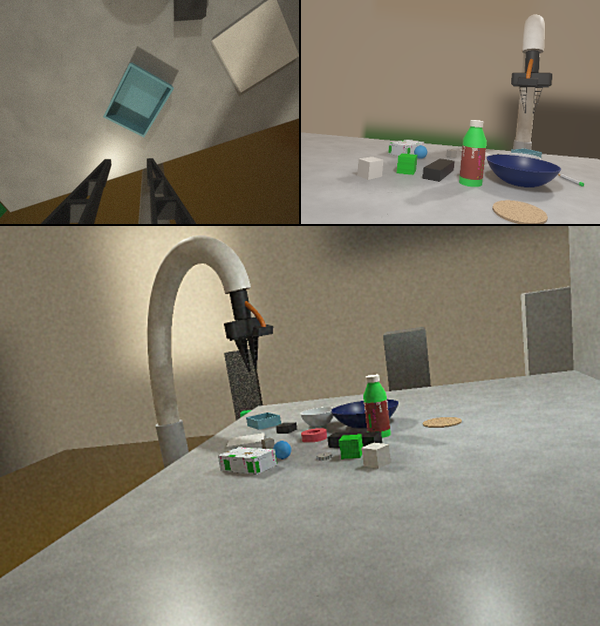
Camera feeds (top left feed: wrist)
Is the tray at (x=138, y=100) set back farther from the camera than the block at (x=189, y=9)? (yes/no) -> Yes
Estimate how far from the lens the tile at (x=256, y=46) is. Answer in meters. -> 0.234 m
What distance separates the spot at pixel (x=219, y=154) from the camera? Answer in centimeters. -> 138.7 cm
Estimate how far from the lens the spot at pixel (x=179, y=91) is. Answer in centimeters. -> 26.3 cm
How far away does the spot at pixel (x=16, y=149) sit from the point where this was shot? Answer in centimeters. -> 30.1 cm
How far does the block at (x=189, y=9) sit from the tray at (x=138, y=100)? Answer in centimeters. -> 14.4 cm
